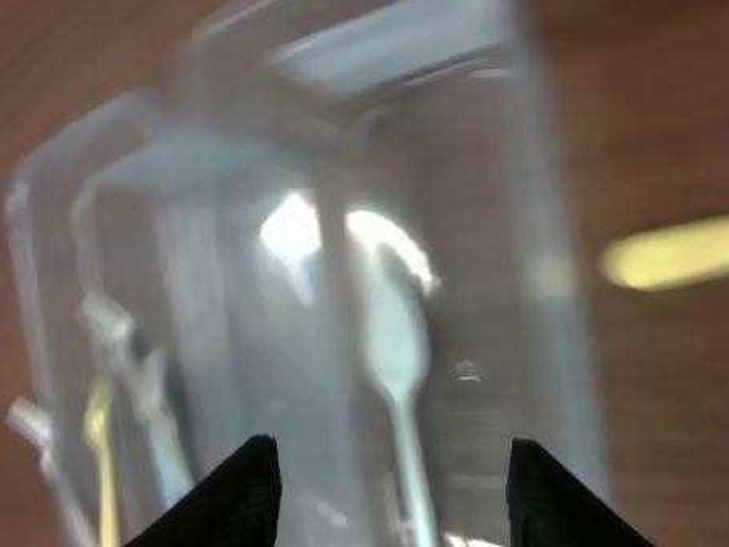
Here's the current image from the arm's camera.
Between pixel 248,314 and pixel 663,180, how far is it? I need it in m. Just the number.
0.242
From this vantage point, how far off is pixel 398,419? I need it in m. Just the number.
0.281
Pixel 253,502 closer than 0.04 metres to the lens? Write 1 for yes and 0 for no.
0
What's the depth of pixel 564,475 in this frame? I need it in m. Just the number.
0.076
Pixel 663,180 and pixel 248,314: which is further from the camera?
pixel 248,314
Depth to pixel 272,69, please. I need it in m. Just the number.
0.313
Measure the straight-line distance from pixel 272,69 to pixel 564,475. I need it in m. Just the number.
0.294
